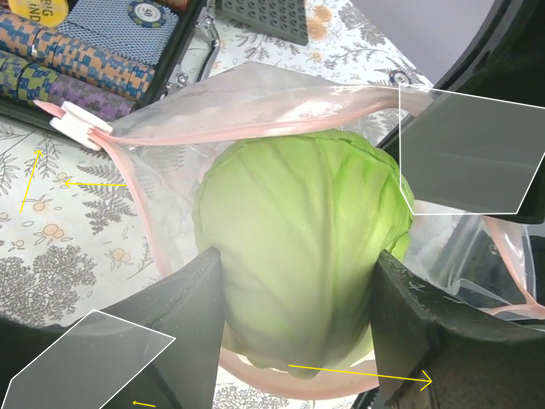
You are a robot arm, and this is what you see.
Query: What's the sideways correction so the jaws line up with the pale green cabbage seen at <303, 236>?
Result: Right: 0.2 cm
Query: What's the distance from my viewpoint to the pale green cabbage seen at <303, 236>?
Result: Approx. 11.6 cm
